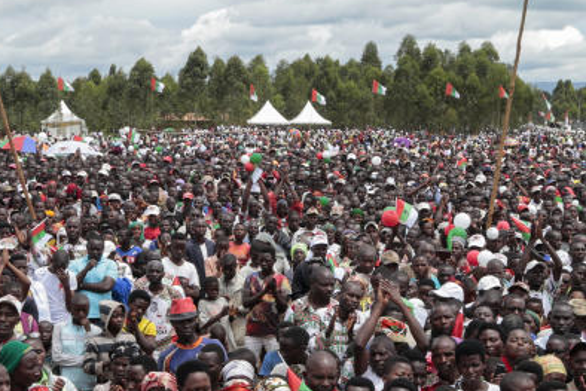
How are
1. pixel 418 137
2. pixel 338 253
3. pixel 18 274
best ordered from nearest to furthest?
pixel 18 274, pixel 338 253, pixel 418 137

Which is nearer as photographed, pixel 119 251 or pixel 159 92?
pixel 119 251

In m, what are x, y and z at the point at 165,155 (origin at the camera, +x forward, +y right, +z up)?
(36.70, -5.10, 1.58)

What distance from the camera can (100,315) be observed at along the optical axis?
8292 mm

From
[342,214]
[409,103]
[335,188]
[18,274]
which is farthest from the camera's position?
[409,103]

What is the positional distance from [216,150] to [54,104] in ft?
104

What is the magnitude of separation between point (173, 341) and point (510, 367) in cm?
283

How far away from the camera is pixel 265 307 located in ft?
25.2

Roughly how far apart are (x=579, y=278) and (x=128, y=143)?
36.6 metres

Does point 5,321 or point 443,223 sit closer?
point 5,321

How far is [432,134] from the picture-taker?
237 ft

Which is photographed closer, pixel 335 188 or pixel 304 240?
pixel 304 240

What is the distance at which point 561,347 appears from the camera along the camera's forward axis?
647 centimetres

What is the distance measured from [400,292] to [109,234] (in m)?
6.59

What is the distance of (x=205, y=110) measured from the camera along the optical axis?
72.1 m

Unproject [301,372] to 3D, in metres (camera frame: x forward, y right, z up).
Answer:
(6.46, 0.06, -1.31)

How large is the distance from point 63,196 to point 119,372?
1424 centimetres

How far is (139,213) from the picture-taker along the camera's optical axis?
16.7 meters

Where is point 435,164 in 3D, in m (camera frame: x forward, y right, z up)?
(30.37, 4.93, 1.07)

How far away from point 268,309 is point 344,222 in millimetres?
7304

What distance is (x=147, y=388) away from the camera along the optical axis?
206 inches

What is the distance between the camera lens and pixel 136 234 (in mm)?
13019

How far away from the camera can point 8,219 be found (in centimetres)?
1405
